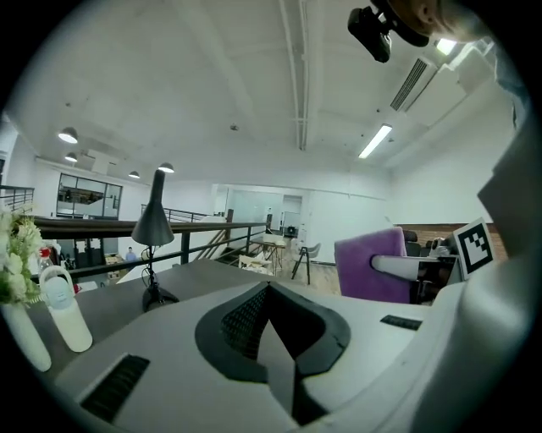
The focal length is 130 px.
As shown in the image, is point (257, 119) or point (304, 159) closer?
point (257, 119)

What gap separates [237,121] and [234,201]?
147.20 inches

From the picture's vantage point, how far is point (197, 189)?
468.5 centimetres

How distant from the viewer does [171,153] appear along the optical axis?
399.4cm

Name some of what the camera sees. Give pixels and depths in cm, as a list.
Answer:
- lamp [154,224]: 31.8 cm

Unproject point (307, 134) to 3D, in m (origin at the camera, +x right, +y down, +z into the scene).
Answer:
(0.980, -2.082, 2.946)

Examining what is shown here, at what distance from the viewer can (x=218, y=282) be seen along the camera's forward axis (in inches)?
25.93

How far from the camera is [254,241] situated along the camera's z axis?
217.9cm

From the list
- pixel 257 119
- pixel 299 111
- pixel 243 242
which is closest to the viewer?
pixel 299 111

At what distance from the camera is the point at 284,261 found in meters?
3.530

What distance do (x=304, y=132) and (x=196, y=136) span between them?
340.2 cm

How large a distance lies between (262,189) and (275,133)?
8.674ft

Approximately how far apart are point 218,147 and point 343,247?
5.041 m

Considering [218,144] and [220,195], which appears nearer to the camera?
[218,144]

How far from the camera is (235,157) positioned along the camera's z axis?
162.33 inches

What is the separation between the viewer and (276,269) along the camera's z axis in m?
2.862

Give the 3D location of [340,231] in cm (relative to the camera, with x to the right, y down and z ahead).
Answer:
(208.4, 51.3, 351.7)

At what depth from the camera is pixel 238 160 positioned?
4.103 metres
